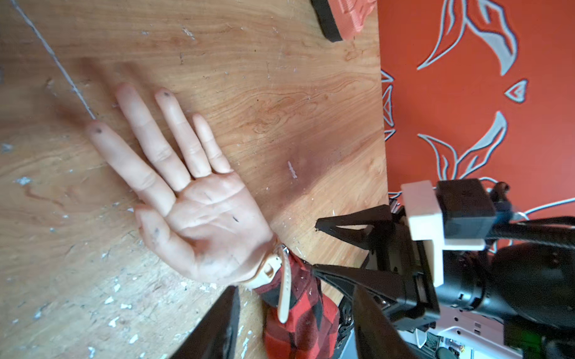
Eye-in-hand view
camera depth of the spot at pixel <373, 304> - 0.078 m
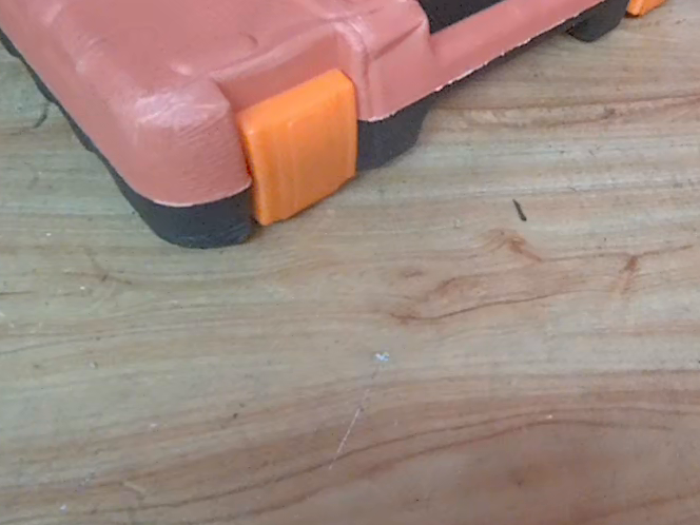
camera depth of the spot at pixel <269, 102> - 0.205 m
